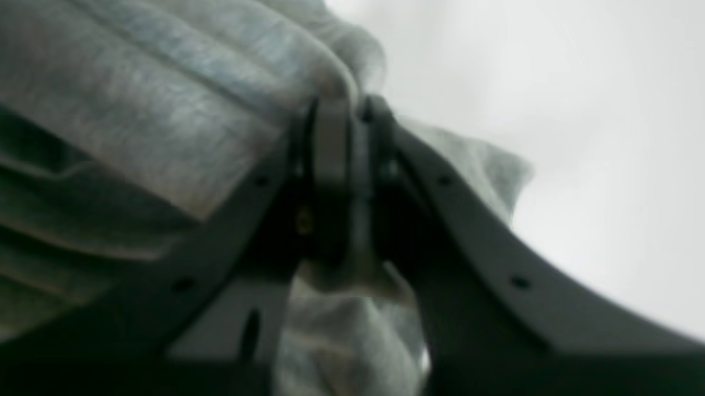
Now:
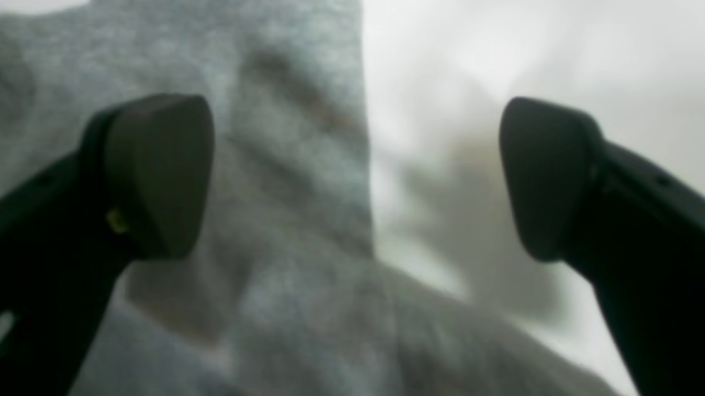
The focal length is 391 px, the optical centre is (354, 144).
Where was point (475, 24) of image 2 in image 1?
out of view
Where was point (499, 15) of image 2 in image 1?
out of view
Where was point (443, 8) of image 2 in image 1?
out of view
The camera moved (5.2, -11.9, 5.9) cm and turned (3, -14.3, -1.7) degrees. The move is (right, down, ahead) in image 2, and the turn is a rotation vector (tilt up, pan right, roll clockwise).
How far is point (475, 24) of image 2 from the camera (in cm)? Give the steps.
Match in image 1: out of view, so can't triangulate
Depth by eye ≈ 15.2 cm
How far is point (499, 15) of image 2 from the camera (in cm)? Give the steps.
Match in image 1: out of view, so can't triangulate
Depth by eye ≈ 15.1 cm
